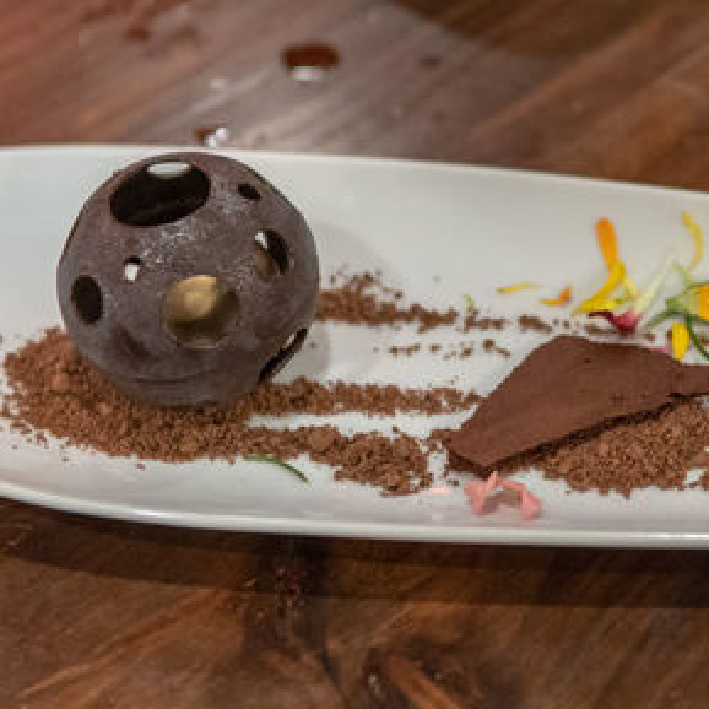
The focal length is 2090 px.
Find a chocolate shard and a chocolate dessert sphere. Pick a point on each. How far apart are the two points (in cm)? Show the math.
Chocolate shard: at (575, 396), depth ≈ 49.6 cm
Chocolate dessert sphere: at (187, 280), depth ≈ 46.0 cm
Gap across the image ≈ 8.9 cm
Depth gap = 49.6 - 46.0 = 3.6 cm
Straight-line distance = √(gap across the image² + depth gap²) = √(8.9² + 3.6²) = 9.6 cm
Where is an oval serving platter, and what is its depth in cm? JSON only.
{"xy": [540, 231], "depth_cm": 53.5}
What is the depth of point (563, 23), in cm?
61.5
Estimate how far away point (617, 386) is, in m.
0.498
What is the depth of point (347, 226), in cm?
53.6
